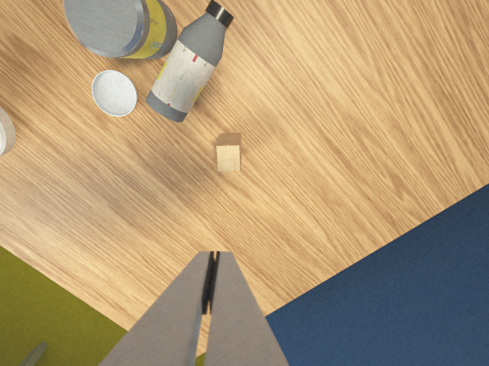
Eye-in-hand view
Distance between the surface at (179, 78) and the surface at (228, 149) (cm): 9.6 cm
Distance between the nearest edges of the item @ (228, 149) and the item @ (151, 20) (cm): 11.8 cm
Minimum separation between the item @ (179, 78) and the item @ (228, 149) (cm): 5.0 cm
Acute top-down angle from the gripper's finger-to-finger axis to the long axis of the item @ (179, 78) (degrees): 55 degrees
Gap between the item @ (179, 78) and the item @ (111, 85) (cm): 2.0 cm
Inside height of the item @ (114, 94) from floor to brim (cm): 1.0 cm
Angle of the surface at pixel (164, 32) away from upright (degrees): 0 degrees
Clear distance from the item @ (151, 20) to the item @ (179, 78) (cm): 0.5 cm
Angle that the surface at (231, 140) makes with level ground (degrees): 90 degrees
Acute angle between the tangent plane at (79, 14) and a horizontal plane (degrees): 0 degrees
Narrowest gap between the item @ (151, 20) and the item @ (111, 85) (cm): 3.0 cm
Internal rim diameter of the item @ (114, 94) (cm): 5.5 cm
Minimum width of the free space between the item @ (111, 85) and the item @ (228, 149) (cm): 11.7 cm
